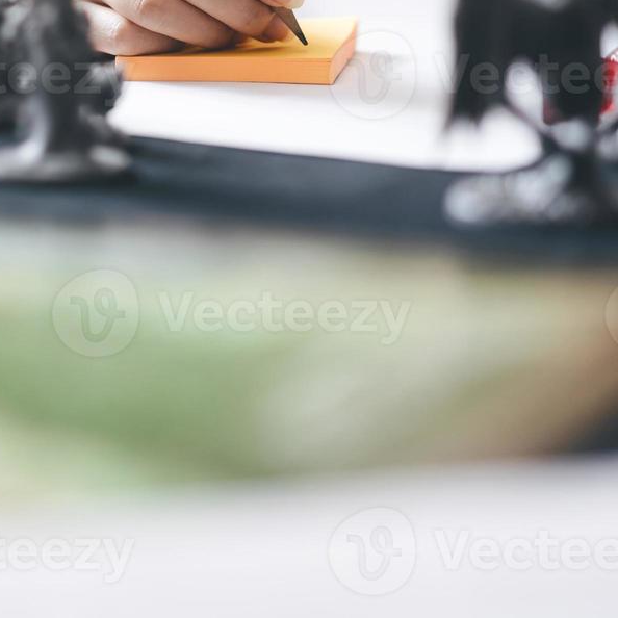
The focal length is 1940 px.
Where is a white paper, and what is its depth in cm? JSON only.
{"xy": [360, 96], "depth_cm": 68.4}
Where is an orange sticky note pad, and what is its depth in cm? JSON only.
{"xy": [256, 58], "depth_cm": 71.0}
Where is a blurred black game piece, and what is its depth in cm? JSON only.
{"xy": [561, 68], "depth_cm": 54.8}
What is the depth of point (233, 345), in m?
0.498
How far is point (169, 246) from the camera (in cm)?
54.7
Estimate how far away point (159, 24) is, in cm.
72.5
